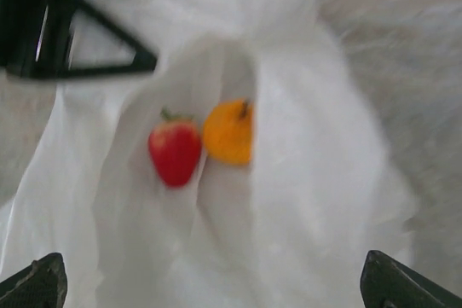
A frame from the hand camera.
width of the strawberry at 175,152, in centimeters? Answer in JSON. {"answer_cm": 5.5}
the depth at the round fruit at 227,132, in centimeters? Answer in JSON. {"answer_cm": 31.4}
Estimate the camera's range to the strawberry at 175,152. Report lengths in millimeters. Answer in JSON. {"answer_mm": 346}
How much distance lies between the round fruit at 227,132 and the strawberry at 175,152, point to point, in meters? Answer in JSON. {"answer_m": 0.064}
